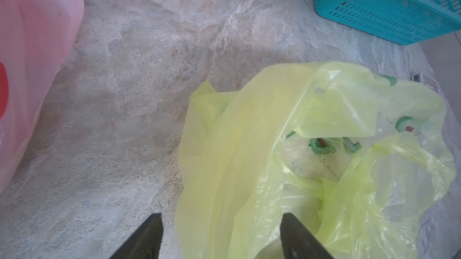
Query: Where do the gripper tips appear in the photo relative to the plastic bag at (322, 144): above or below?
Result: below
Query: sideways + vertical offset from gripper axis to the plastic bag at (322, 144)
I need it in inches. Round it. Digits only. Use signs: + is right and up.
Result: (6, -3)
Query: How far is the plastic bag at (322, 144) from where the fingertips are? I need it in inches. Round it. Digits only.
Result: 9
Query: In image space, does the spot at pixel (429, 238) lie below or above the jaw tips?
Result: below
